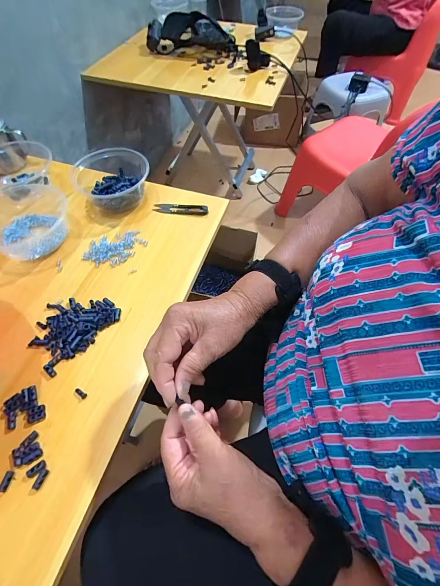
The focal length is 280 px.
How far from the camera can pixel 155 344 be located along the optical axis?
0.932 feet

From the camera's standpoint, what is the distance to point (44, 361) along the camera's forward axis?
1.264 ft

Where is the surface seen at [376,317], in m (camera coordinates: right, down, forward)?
(0.110, 0.016, 0.197)

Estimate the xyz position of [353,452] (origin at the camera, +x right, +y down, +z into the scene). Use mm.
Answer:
(95, 112, 204)

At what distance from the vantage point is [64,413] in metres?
0.353

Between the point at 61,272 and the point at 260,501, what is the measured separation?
41.6 cm

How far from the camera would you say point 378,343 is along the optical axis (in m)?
0.193

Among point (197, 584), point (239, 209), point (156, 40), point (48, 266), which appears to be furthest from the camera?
point (239, 209)

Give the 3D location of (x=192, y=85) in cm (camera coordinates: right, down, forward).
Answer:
(-7.7, -59.9, 78.9)

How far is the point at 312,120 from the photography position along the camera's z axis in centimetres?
142.5

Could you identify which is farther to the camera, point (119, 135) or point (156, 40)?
point (119, 135)

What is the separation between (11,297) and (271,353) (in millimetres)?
395

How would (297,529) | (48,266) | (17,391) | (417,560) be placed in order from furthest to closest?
(48,266) > (17,391) > (297,529) > (417,560)

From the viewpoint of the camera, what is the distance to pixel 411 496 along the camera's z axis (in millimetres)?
165

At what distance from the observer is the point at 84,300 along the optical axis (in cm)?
42.9

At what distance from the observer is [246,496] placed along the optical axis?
23.2 centimetres

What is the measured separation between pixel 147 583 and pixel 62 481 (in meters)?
0.136

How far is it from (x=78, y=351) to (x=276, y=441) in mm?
275

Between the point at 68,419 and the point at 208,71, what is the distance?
97.2 centimetres

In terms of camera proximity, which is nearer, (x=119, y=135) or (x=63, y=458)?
(x=63, y=458)

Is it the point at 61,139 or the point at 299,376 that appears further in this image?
the point at 61,139

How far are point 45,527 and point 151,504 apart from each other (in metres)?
0.107

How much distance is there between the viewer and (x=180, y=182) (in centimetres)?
131.0
